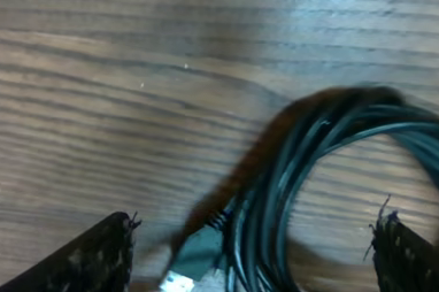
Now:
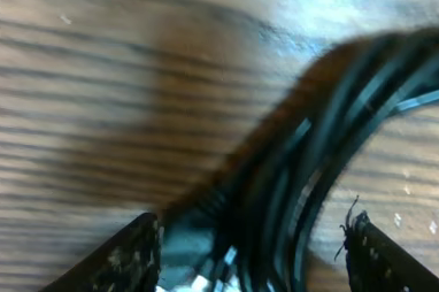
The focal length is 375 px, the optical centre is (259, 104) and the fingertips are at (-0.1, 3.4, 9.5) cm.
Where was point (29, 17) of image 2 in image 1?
[120, 83]
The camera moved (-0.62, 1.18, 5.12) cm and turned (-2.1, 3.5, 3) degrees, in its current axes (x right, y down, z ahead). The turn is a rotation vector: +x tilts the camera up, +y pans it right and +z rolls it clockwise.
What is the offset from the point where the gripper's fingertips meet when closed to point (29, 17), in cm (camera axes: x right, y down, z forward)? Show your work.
In image 1: (120, 83)
Lens distortion: small
Corrected for the turn = (120, 83) rotated by (2.1, -3.5, -3) degrees = (92, 77)
Disparity in x = 92 − 29 = 63 px
Pixels from centre = 92 − 259 = -167 px
Depth = (focal length × move right − pixels from centre × move ahead) / disparity = (375 × (-0.62) − (-167) × 5.12) / 63 = (-232.5 − (-855.04)) / 63 = 622.54 / 63 = 9.9 cm
Right of the camera = (x − centre x) × depth / focal length = (29 − 259) × 9.9 / 375 = -6.1 cm
Down from the camera = (y − centre y) × depth / focal length = (17 − 104) × 9.9 / 375 = -2.3 cm
From the fingertips = (right, down, depth) − fingertips = (-6.1, -2.3, 9.9) − (-0.1, 3.4, 9.5) = (-6.0, -5.7, 0.4) cm
Between the fingers? no
